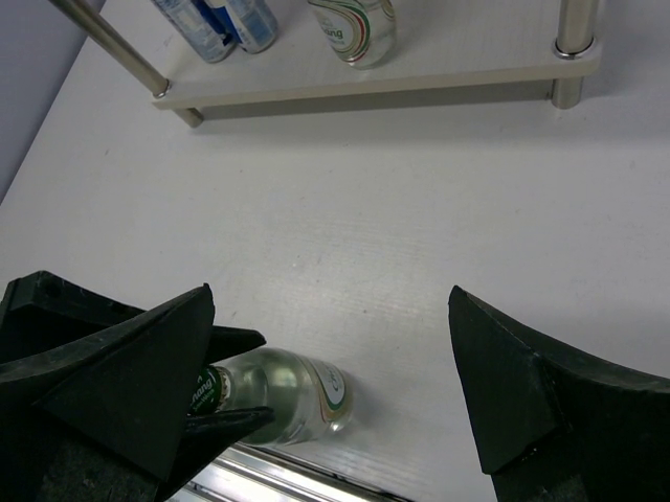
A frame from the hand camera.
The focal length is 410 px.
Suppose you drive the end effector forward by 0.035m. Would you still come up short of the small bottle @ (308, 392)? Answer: Nope.
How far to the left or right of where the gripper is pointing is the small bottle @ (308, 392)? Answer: Left 0.018m.
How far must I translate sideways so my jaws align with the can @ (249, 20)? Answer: Left 0.097m.
